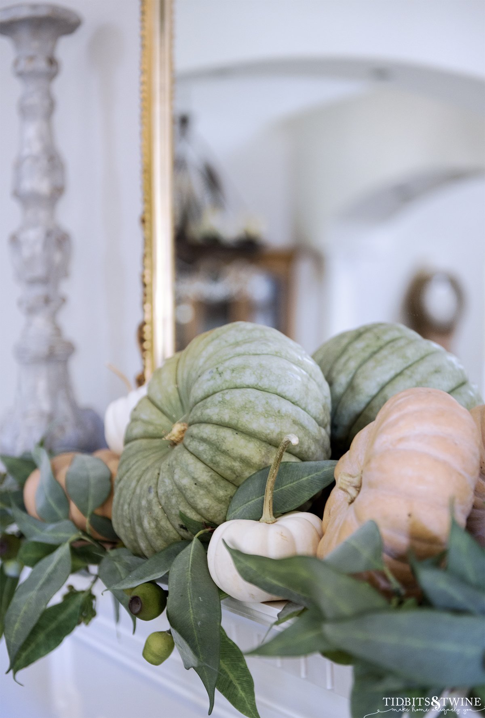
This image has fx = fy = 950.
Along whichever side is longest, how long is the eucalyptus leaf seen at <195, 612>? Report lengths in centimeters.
12.9
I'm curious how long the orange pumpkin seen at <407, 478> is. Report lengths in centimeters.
14.6
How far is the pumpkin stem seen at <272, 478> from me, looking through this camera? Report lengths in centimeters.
75.0
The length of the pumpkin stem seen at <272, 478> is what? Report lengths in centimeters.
7.3
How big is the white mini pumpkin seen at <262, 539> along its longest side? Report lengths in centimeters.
13.1
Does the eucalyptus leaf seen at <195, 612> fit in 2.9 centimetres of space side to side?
No
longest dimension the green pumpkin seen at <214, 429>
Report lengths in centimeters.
22.4
